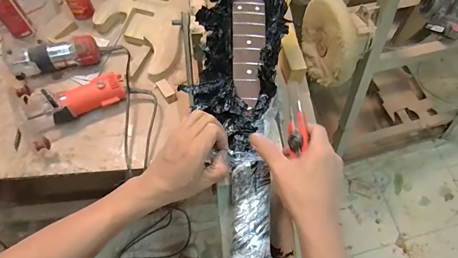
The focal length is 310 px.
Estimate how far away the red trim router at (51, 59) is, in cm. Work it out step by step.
Endpoints: (4, 62), (98, 46)
Real span ≈ 26.1 cm
Span in the image = √((98 − 4)² + (62 − 46)²) = 95 px
Distance = focal length × real span ÷ span in the image = 310 × 26.1 ÷ 95 = 85.2 cm
